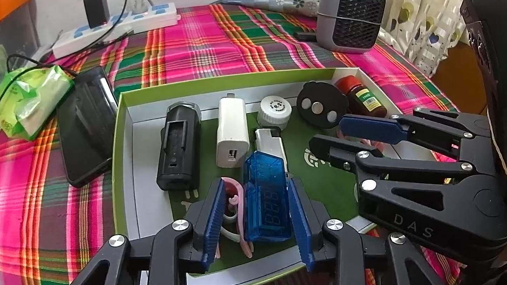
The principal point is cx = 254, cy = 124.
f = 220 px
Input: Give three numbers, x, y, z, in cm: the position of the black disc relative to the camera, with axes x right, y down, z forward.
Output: 5.8, -2.0, 18.3
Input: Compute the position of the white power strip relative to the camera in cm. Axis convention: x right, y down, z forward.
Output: -24.2, -17.0, 29.1
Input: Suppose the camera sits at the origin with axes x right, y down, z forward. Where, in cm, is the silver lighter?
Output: 1.3, 1.1, 16.4
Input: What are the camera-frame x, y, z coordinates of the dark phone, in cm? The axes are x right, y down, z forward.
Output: -16.4, 0.0, 16.1
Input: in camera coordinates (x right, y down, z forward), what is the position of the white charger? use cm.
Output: -1.3, 0.5, 13.3
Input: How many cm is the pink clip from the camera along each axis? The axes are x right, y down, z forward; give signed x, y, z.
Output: -1.2, 4.5, 12.7
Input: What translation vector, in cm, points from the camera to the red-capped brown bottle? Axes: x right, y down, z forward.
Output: 10.8, -2.9, 19.2
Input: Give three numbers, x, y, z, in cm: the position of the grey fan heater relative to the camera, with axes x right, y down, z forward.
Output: 14.0, -16.4, 26.4
